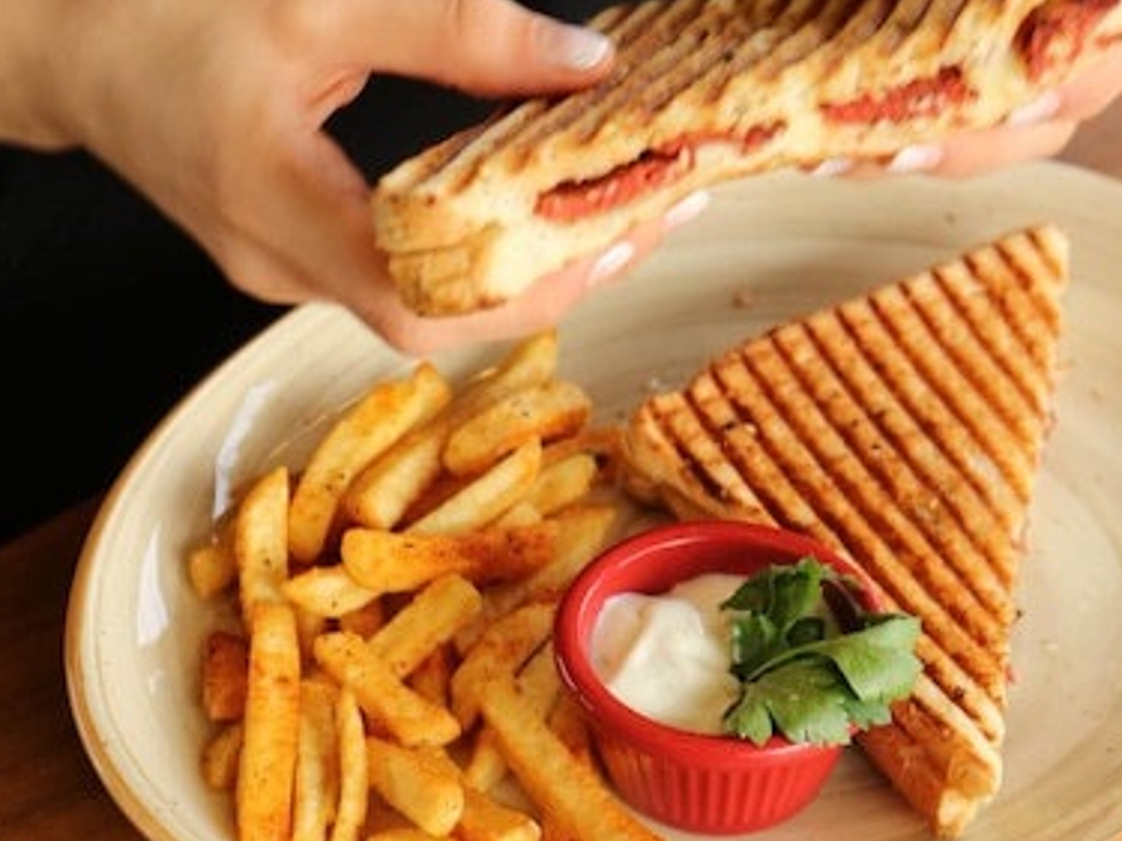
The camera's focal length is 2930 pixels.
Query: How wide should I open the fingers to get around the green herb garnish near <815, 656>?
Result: 4.0 centimetres
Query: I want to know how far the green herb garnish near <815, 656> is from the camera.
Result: The depth is 61.0 centimetres.
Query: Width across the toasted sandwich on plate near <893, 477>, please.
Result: I'd put it at 9.6 centimetres.
